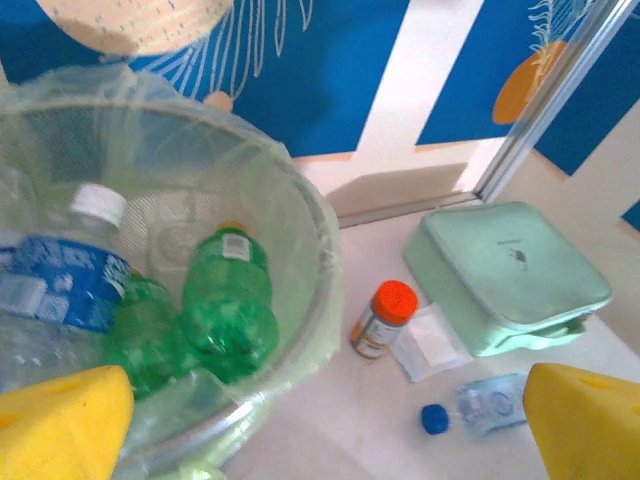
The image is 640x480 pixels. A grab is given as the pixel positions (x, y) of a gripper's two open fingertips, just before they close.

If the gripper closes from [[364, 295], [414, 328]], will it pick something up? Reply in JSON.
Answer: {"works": true}

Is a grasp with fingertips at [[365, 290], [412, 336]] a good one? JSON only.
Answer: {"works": true}

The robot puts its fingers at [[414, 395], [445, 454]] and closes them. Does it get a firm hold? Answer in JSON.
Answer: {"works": true}

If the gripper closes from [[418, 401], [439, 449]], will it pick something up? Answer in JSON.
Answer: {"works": true}

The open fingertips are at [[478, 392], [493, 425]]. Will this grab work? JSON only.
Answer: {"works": false, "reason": "too_narrow"}

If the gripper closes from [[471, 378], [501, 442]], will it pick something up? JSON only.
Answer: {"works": true}

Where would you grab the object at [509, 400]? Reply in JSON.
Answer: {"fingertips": [[473, 378], [505, 441]]}

